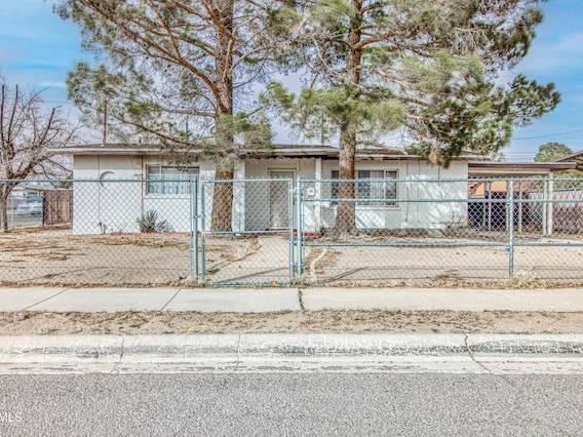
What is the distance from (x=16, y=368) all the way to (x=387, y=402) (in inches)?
130

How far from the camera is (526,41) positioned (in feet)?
43.1

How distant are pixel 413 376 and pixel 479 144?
10.3 metres

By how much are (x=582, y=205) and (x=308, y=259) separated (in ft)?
49.6

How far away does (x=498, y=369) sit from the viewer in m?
4.27

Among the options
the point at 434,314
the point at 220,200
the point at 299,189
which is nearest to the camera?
the point at 434,314

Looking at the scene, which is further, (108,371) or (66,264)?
(66,264)

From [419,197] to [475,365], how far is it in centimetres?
1535

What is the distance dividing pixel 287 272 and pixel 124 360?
462 cm

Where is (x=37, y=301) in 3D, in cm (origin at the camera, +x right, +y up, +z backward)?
(-343, -111, -629)

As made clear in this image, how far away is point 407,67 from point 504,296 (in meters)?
6.36

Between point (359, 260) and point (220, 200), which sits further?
point (220, 200)

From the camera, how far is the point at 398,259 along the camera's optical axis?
1124cm

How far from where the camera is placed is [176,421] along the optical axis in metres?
3.20

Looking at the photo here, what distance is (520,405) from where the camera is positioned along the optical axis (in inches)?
138

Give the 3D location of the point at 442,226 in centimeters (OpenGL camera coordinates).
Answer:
(601, -31, -1890)

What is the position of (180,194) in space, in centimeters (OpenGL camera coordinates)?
(-422, 91, -1778)

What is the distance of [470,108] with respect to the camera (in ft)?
38.7

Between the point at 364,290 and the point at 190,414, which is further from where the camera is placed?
the point at 364,290

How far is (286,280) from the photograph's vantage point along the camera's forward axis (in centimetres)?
773

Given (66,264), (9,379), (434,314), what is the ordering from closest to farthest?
(9,379) → (434,314) → (66,264)

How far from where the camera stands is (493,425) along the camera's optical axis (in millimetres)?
3180

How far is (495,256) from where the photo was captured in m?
11.9
